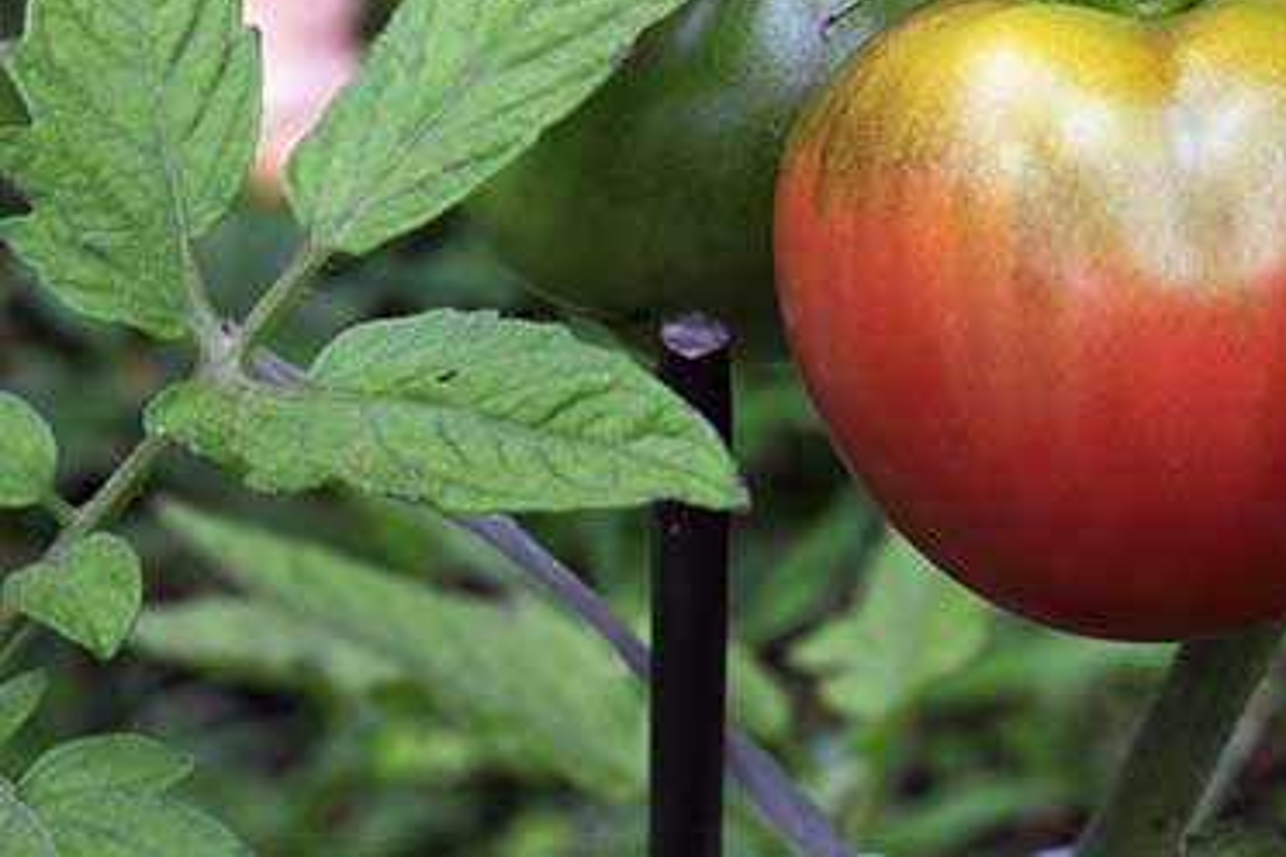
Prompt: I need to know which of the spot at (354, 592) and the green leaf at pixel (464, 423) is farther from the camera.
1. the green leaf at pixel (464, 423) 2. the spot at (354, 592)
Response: 2.

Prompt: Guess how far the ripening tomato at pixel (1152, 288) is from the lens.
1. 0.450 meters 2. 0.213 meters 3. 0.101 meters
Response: 1.

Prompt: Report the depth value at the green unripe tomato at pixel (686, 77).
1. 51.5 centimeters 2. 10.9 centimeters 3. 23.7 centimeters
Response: 1.

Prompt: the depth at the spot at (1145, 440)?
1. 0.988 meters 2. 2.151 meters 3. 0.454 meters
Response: 3.

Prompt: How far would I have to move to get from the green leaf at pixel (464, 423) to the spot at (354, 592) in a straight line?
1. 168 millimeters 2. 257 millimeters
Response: 2.

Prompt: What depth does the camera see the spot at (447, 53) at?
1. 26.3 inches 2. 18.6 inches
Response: 2.

